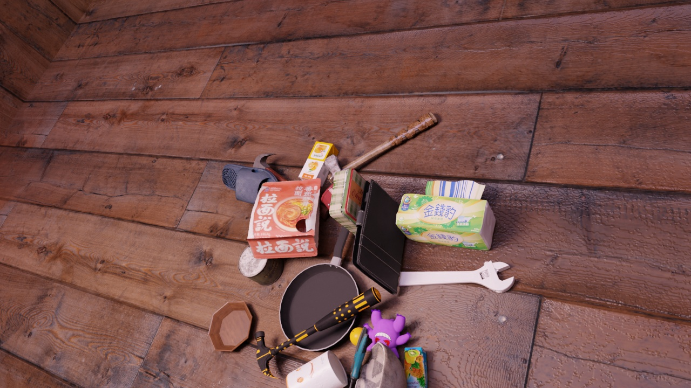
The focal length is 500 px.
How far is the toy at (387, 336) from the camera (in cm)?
103.9
